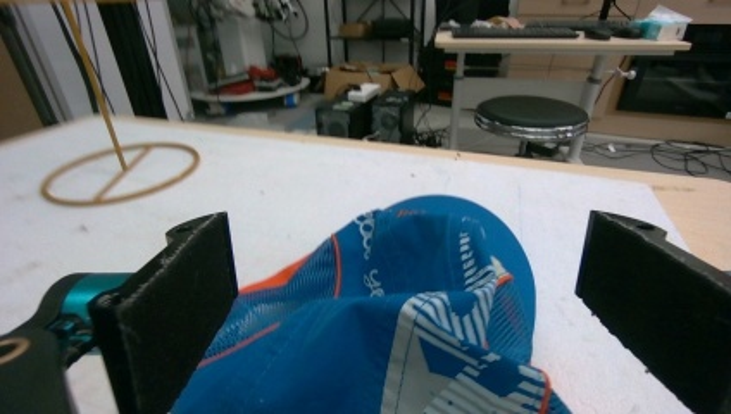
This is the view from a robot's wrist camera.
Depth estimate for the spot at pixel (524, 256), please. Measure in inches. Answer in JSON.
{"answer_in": 11.0}

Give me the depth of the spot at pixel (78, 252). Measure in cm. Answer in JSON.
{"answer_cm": 30.2}

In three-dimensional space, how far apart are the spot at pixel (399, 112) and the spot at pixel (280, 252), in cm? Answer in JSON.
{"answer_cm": 155.5}

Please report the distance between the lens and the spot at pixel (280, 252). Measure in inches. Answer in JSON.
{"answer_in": 11.7}

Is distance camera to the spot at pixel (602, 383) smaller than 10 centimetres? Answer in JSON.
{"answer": false}

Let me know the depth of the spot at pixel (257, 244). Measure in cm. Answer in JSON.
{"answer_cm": 30.9}

